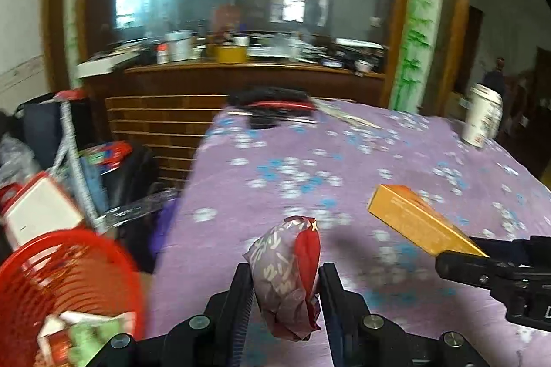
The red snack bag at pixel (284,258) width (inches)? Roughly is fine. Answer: 1 inch.
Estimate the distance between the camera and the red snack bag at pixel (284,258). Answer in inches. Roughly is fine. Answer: 4 inches.
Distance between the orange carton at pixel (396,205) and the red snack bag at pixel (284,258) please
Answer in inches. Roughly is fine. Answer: 4 inches.
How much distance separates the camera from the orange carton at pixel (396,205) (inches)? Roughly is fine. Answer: 7 inches.
